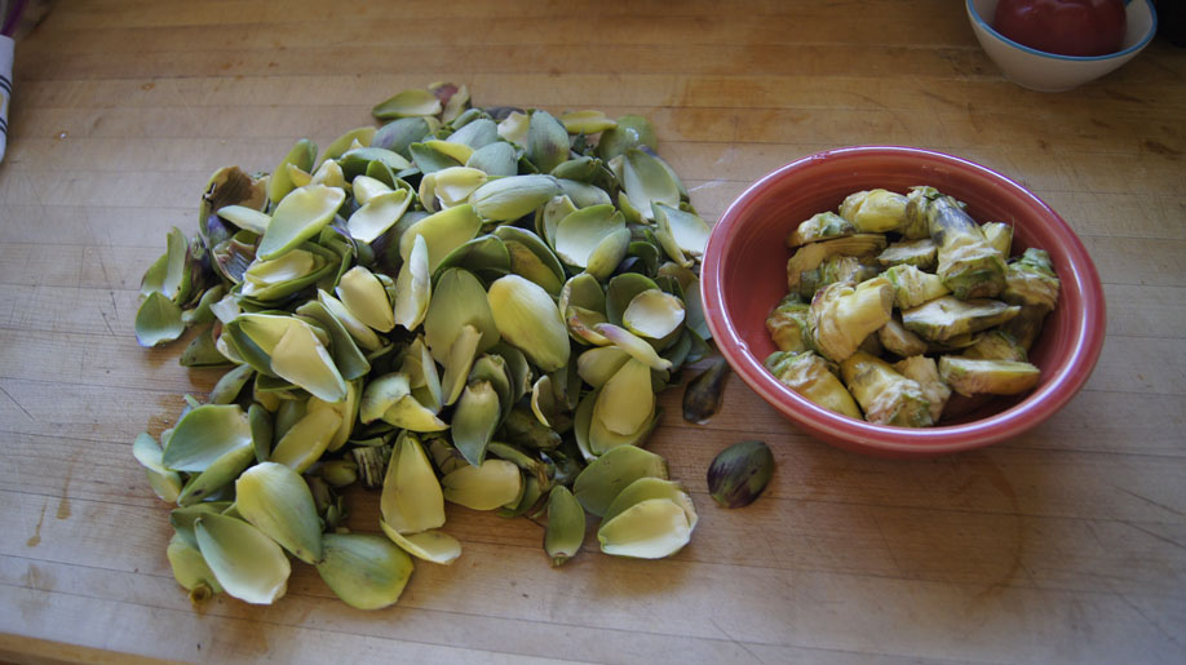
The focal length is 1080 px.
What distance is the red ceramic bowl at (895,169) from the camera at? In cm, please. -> 53.2
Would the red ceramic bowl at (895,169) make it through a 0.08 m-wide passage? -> No.
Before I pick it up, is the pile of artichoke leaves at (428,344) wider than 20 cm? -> Yes.
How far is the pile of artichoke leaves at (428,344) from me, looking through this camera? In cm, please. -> 51.0
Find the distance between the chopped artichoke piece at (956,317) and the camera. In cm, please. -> 47.0
